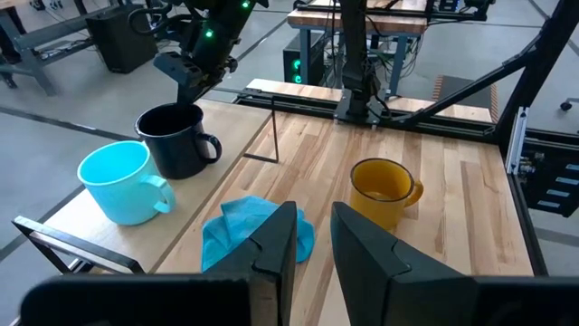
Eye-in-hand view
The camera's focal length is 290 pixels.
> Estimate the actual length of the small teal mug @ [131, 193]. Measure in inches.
4.5 inches.
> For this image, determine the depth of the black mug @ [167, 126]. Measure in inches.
18.7 inches.
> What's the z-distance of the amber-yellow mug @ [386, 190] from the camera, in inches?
23.1 inches.
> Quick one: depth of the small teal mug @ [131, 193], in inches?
14.2 inches.
